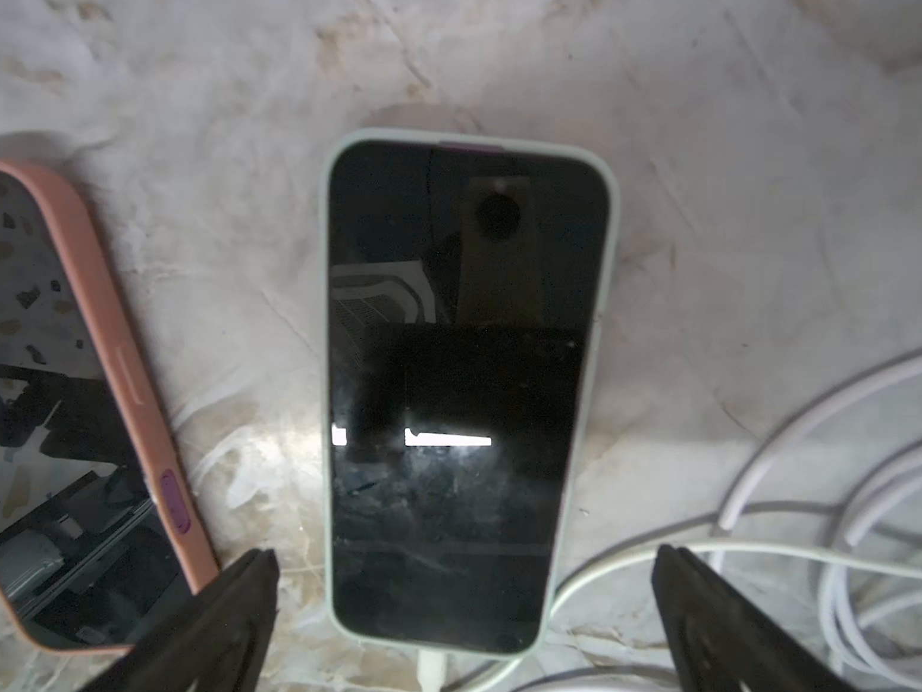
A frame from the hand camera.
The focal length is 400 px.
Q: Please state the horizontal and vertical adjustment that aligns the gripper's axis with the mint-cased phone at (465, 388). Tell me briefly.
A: Go 2 mm left and 28 mm up.
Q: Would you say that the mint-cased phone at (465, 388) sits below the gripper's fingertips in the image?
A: No.
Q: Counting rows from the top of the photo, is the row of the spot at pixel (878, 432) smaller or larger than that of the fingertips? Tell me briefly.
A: The row number is smaller for the spot at pixel (878, 432).
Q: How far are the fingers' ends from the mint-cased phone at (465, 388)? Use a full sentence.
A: The mint-cased phone at (465, 388) lies roughly 41 mm from the fingertips.
